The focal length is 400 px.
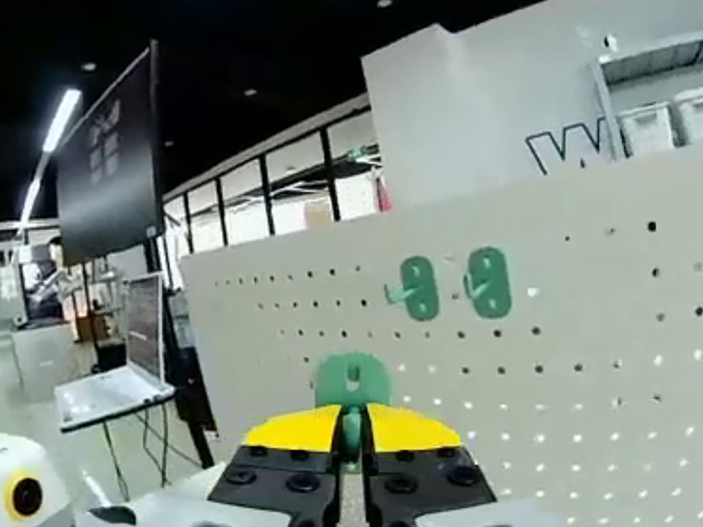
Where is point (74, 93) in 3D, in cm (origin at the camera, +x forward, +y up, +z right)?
(229.5, 123.9, -212.6)

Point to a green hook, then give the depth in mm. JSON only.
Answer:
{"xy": [353, 381], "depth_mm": 124}

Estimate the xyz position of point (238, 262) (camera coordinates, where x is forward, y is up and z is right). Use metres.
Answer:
(0.403, 0.000, -0.117)

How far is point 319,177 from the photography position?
13.421 ft

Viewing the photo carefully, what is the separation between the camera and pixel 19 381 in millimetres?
2827

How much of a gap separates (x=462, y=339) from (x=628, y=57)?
2.154 meters

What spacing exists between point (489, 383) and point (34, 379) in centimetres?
435.7

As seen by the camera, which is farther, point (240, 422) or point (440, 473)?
point (240, 422)

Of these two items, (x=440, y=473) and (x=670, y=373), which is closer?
(x=440, y=473)

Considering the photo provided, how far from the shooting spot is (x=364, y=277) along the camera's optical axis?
0.983 ft

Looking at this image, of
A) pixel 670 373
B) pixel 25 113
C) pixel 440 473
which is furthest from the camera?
pixel 25 113

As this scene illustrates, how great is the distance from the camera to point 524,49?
225.7 centimetres

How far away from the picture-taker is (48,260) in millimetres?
4204

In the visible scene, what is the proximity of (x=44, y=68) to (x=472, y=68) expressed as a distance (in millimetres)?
3211

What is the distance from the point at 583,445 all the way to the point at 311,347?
236mm

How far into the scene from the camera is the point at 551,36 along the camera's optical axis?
2118 mm

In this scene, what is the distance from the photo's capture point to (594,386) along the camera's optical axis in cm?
20.3

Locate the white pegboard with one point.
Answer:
(702, 322)

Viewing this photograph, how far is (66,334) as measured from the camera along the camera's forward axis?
3483 mm
